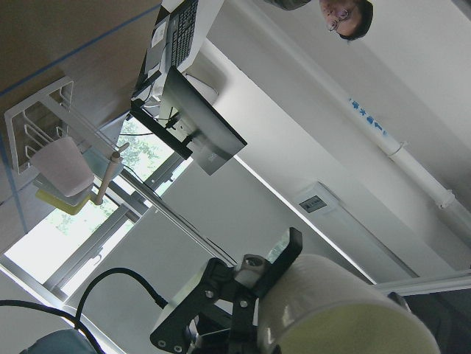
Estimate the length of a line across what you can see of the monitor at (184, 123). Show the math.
Physical span ≈ 31.3 cm
Edge pixels: (161, 99), (223, 164)
Span in pixels = √((223 − 161)² + (164 − 99)²) = 90 px
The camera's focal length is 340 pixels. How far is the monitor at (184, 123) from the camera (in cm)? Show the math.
Distance = focal length × physical span / span in pixels = 340 × 31.3 / 90 = 118.2 cm
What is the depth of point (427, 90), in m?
2.496
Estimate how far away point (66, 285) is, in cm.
234.5
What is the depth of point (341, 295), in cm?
16.8
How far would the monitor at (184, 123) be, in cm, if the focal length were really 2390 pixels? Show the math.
Distance = focal length × physical span / span in pixels = 2390 × 31.3 / 90 = 831.2 cm
